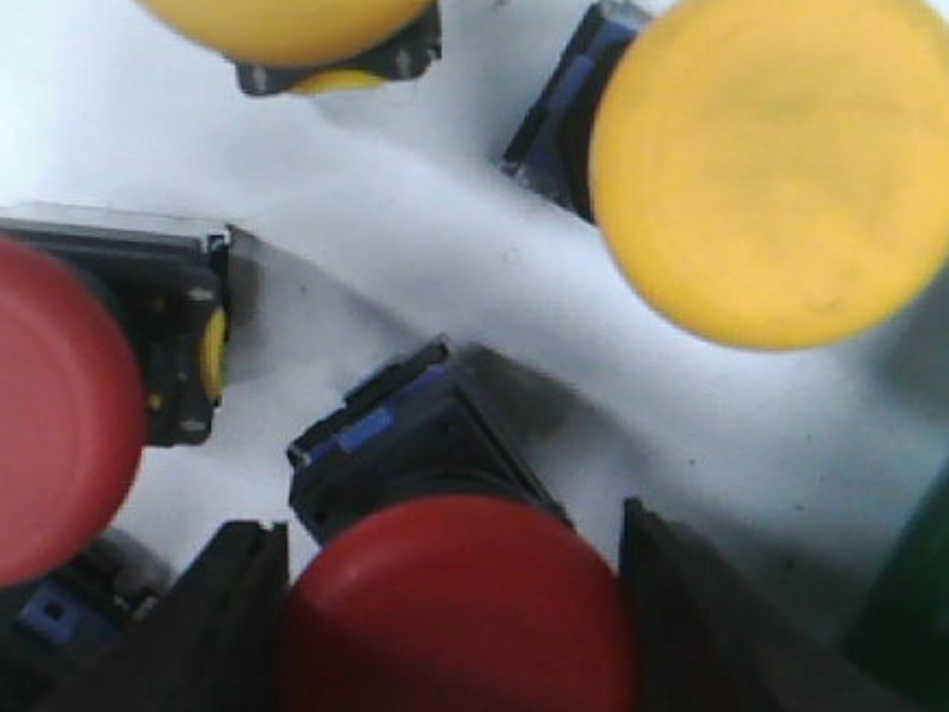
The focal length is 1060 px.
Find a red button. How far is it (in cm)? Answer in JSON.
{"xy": [460, 649], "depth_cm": 10.8}
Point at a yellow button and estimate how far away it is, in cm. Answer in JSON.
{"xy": [789, 146], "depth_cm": 10.3}
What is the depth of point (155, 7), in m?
0.099
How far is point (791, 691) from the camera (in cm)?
8.3
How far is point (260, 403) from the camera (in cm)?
18.5
